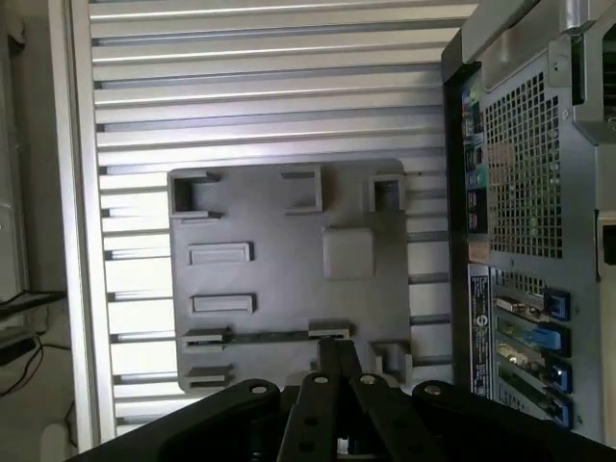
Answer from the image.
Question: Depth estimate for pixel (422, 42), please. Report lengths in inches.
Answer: 13.9 inches.

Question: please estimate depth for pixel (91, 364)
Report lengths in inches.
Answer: 14.3 inches.

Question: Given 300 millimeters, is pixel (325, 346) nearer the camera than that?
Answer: Yes.

